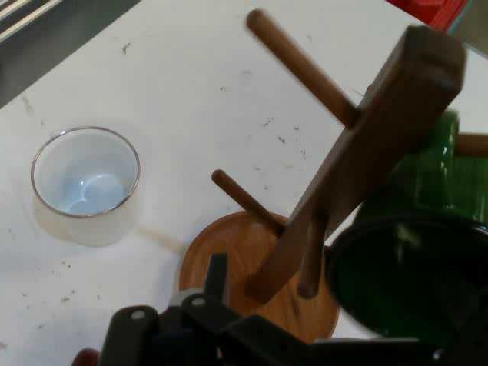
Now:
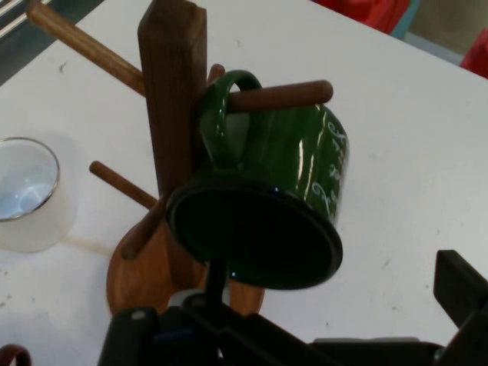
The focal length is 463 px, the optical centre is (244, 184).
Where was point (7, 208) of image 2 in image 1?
[71, 197]
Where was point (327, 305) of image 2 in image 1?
hidden
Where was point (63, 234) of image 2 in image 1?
[130, 230]
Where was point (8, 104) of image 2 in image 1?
[70, 83]
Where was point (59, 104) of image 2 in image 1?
[123, 88]
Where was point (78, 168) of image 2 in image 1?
[144, 158]
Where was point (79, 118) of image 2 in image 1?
[144, 104]
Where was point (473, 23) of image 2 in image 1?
out of view
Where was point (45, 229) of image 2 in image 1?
[118, 225]
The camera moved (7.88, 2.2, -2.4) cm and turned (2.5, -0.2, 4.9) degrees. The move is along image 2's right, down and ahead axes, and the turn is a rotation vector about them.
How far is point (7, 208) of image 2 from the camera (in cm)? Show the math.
Match in image 1: (71, 197)
Lens distortion: small
Without the rotation = (71, 197) rotated by (-2.5, 0.2, -4.9) degrees = (75, 232)
Disparity in x = 75 - 7 = 68 px
Pixels from centre = 75 - 244 = -169 px
Depth = (focal length * move right - pixels from centre * move ahead) / disparity = (463 * 7.88 - (-169) * (-2.4)) / 68 = (3648.44 - 405.6) / 68 = 3242.84 / 68 = 47.7 cm
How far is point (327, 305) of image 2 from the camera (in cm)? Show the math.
Match in image 1: hidden, so can't triangulate
Depth: about 45.7 cm
